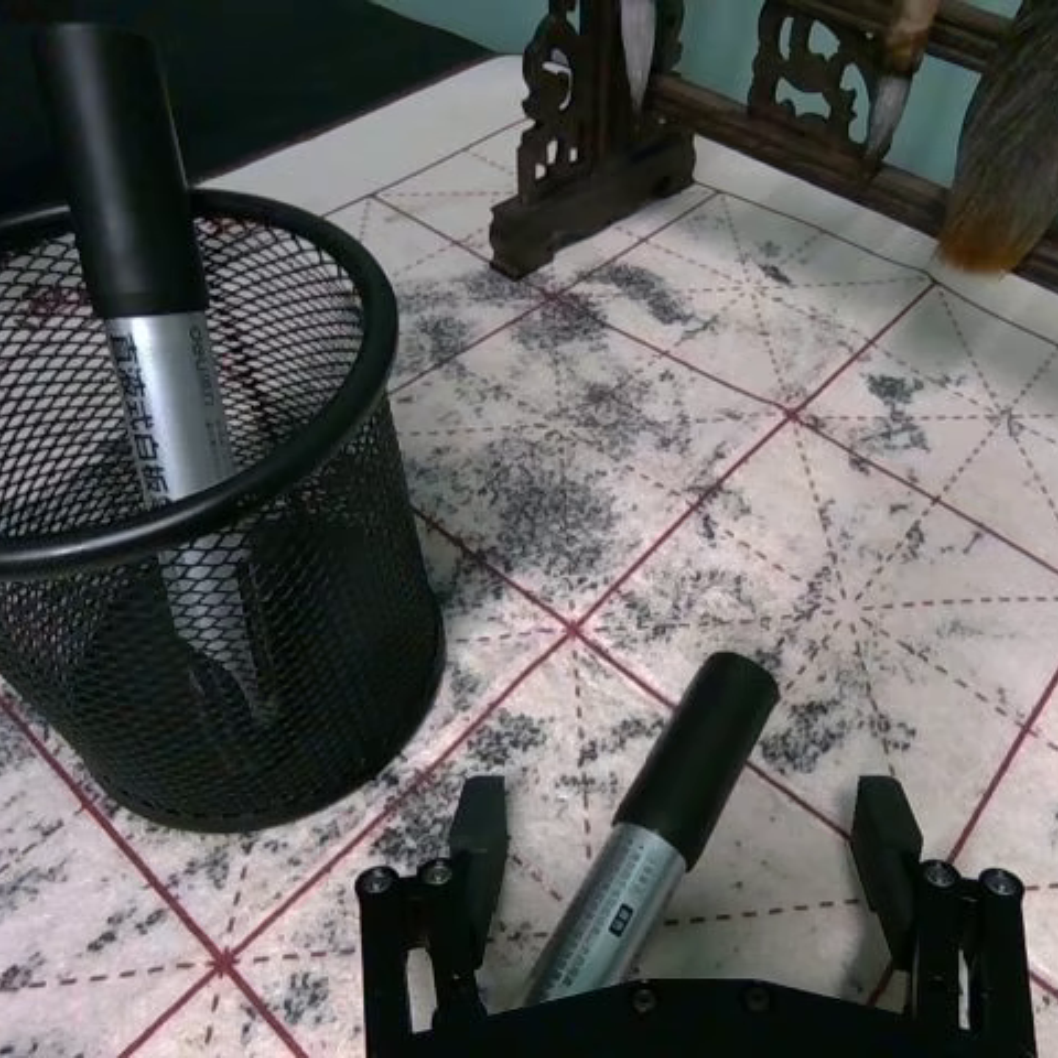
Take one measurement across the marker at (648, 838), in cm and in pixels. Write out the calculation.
Real size ~ 1.8 cm
Opposite edges: (613, 819), (692, 861)
Size in the image = sqrt((692 - 613)**2 + (861 - 819)**2) = 89 px
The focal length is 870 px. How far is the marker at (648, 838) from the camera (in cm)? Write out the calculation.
Depth = focal length * real size / size in the image = 870 * 1.8 / 89 = 17.6 cm
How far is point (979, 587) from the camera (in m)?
0.228
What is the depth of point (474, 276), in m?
0.306
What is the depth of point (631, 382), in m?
0.273
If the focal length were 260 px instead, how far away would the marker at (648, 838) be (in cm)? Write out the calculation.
Depth = focal length * real size / size in the image = 260 * 1.8 / 89 = 5.3 cm
